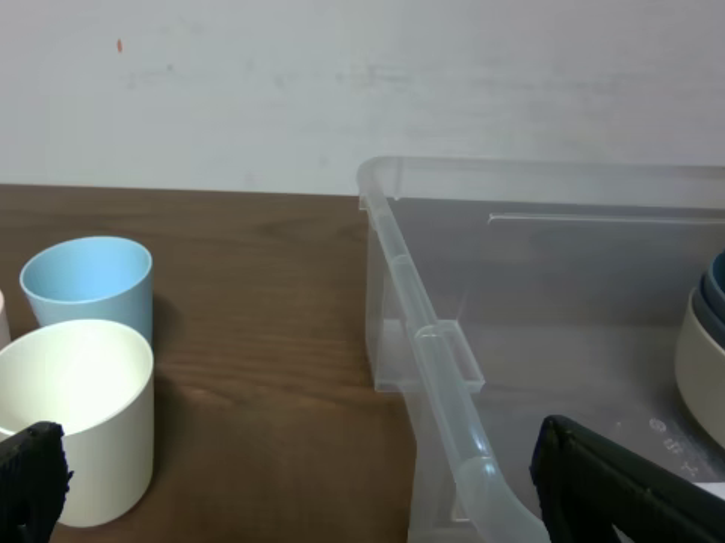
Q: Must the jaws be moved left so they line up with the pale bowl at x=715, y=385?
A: No
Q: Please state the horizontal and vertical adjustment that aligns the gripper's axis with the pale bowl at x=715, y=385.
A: Right by 0.240 metres, down by 0.105 metres
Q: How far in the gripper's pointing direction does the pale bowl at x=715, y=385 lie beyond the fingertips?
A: 0.147 metres
